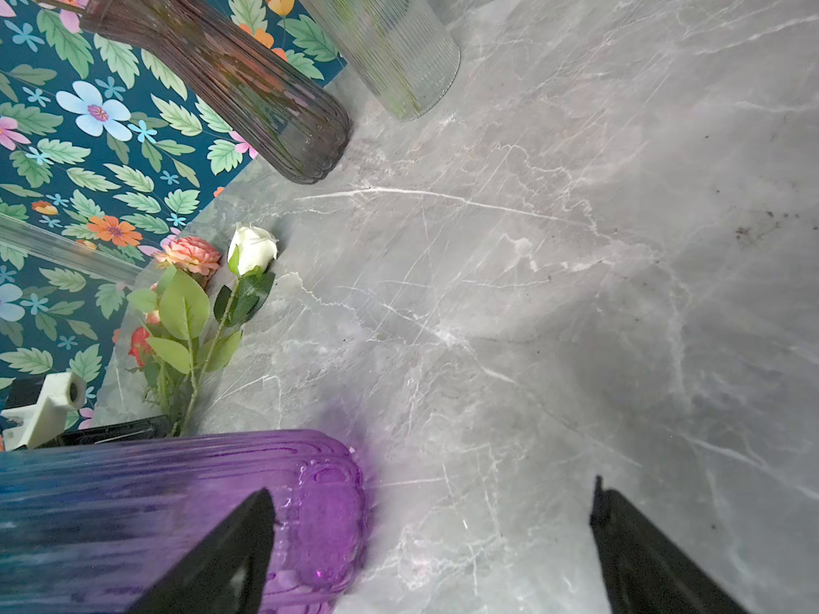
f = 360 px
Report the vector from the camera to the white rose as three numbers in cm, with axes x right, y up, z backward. -19.1, 6.0, -39.9
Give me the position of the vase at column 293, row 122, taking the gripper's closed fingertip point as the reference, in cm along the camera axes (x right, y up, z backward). -14.0, 22.1, -27.7
